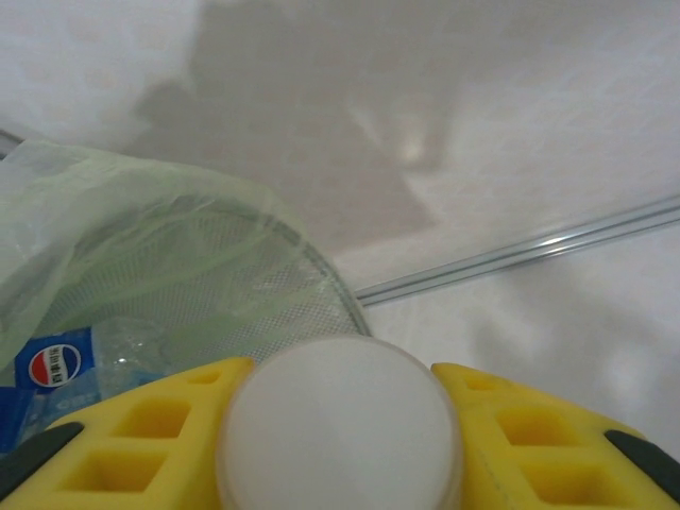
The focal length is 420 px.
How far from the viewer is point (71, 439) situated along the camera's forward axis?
0.061m

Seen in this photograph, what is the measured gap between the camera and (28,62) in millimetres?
339

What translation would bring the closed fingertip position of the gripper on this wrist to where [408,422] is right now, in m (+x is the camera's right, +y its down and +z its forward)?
(0.010, -0.002, -0.029)

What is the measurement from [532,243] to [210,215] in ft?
2.164

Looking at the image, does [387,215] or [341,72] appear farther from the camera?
[387,215]

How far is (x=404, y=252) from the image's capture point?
73.6 centimetres

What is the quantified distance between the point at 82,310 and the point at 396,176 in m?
0.372

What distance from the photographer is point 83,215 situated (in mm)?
129

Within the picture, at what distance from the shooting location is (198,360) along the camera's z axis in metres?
0.337

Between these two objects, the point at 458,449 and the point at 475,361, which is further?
the point at 475,361

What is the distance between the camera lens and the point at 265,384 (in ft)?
0.238

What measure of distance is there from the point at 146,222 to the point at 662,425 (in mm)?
716

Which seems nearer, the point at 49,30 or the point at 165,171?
the point at 165,171

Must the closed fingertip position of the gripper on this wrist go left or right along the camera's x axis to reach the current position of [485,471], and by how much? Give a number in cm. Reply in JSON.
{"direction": "right", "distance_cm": 2.1}

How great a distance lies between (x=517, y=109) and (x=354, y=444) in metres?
0.438

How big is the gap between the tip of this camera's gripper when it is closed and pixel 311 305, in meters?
0.193

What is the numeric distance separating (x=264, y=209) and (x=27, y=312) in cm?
12.6

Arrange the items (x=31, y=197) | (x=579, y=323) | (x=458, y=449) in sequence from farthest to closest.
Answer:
(x=579, y=323), (x=31, y=197), (x=458, y=449)

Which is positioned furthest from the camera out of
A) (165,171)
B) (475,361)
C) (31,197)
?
(475,361)

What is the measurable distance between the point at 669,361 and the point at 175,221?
0.706 metres

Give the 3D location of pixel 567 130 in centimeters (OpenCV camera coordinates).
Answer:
(25.5, -13.7, 45.8)

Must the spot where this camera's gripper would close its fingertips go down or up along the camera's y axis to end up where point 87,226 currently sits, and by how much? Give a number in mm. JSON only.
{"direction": "up", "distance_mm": 38}

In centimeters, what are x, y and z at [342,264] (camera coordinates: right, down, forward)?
(0.7, 2.0, 76.2)

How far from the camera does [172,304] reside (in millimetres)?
293

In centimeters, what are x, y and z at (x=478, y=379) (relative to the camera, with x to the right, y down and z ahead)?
(2.7, 2.5, 8.1)

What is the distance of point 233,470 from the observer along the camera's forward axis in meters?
0.062

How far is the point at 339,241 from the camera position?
0.676m
